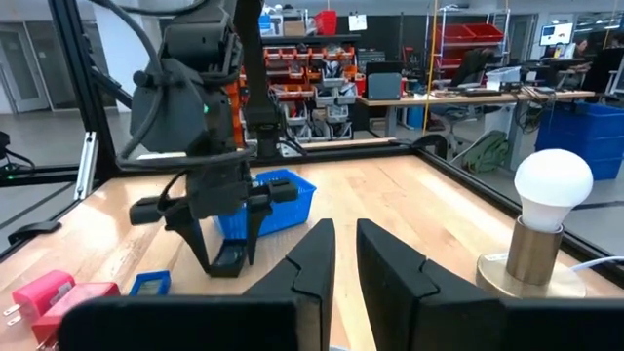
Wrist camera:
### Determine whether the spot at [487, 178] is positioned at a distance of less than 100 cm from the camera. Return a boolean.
false

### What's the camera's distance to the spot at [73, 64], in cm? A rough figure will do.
61

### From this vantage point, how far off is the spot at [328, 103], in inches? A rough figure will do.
87

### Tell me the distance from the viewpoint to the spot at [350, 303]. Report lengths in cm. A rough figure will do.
33

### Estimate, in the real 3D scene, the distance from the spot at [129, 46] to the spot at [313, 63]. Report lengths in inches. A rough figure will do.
119

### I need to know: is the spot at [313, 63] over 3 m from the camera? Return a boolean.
false

